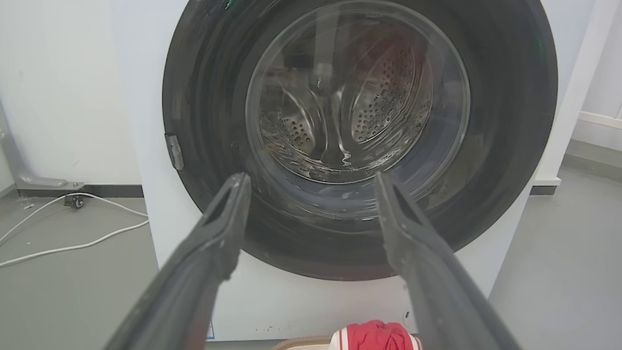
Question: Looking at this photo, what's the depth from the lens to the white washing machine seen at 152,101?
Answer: The depth is 408 millimeters.

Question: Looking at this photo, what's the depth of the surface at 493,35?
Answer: The depth is 353 millimeters.

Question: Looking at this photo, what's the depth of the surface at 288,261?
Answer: The depth is 491 millimeters.

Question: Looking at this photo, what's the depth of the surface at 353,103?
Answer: The depth is 480 millimeters.

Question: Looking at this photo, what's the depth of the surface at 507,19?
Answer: The depth is 338 millimeters.

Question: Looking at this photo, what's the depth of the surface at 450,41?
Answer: The depth is 373 millimeters.

